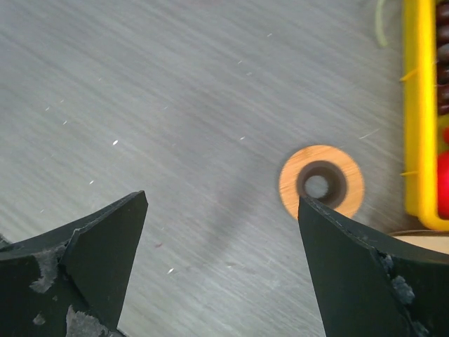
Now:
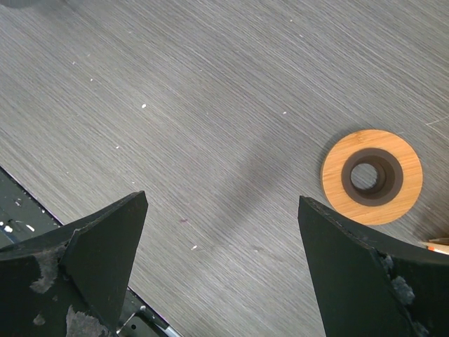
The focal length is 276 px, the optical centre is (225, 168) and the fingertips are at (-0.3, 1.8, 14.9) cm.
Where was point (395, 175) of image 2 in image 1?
[340, 182]
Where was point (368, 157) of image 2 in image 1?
[316, 169]
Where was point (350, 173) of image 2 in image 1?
[303, 184]
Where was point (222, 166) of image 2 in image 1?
[190, 190]
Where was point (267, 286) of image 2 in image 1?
[243, 300]
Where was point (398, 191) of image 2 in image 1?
[344, 195]
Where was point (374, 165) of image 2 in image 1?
[323, 176]
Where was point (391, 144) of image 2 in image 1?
[333, 156]
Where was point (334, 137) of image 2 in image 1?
[287, 154]
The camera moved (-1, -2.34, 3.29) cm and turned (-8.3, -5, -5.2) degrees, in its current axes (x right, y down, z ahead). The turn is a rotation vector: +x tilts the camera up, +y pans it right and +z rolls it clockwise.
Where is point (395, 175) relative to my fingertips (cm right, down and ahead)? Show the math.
Match in image 1: (340, 182)
Lens distortion: small
Corrected for the turn = (340, 182) rotated by (8.3, 5, 5.2) degrees = (369, 154)
Shift in x = 369 - 395 = -26 px
Pixels from centre = 369 - 225 = 144 px
Depth = (focal length × move right - pixels from centre × move ahead) / shift = (276 × (-1) - 144 × 3.29) / (-26) = (-276 - 473.76) / (-26) = -749.76 / (-26) = 28.8 cm
Right of the camera ≈ 18.0 cm
Down from the camera ≈ 0.8 cm
Offset = (right, down, depth) - fingertips = (18.0, 0.8, 28.8) - (-0.3, 1.8, 14.9) = (18.3, -1.0, 13.9) cm
Between the fingers? no
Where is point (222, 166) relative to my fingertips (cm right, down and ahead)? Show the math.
Match in image 1: (190, 190)
Lens distortion: small
Corrected for the turn = (190, 190) rotated by (8.3, 5, 5.2) degrees = (214, 148)
Shift in y = 148 - 166 = -18 px
Pixels from centre = 148 - 168 = -20 px
Depth = (focal length × move down - pixels from centre × move ahead) / shift = (276 × (-2.34) - (-20) × 3.29) / (-18) = (-645.84 - (-65.8)) / (-18) = -580.04 / (-18) = 32.2 cm
Right of the camera = (x - centre x) × depth / focal length = (222 - 225) × 32.2 / 276 = -0.4 cm
Down from the camera = (y - centre y) × depth / focal length = (166 - 168) × 32.2 / 276 = -0.2 cm
Offset = (right, down, depth) - fingertips = (-0.4, -0.2, 32.2) - (-0.3, 1.8, 14.9) = (-0.1, -2.0, 17.3) cm
Between the fingers? no
